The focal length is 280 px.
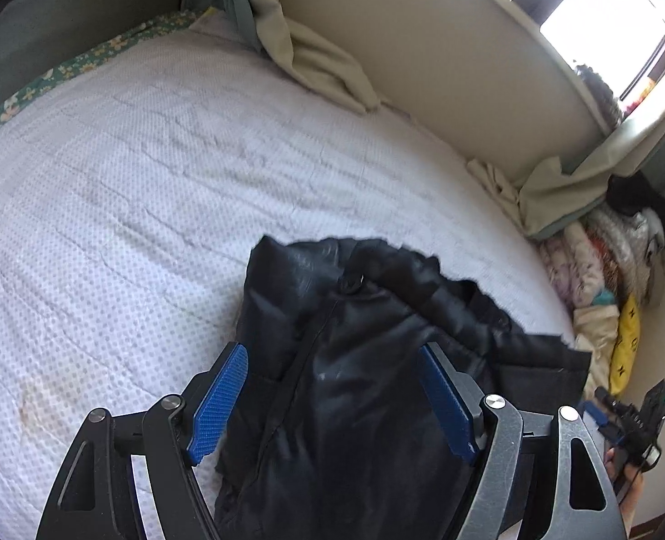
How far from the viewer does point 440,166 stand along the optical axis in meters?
0.64

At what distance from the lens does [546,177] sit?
687 mm

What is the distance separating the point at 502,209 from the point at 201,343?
85.4 cm

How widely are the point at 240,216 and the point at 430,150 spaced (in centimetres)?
58.0

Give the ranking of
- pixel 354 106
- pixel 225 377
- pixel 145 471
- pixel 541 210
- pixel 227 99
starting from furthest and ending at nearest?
pixel 541 210 → pixel 354 106 → pixel 227 99 → pixel 145 471 → pixel 225 377

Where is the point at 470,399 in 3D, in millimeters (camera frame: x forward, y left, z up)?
(73, -43, -40)

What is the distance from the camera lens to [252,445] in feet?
0.48

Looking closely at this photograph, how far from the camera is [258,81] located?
44.9cm

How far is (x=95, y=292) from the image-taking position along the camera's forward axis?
0.17 metres

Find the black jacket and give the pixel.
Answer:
(384, 351)

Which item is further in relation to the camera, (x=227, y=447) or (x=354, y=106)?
(x=354, y=106)

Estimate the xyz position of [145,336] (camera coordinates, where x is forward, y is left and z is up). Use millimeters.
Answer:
(174, 142, -50)

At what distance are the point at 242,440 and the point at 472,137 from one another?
941mm

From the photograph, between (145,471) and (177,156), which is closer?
(145,471)

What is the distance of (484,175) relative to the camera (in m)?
0.75

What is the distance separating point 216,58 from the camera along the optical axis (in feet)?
1.43

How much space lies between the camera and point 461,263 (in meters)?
0.44

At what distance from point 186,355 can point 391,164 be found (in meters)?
0.46
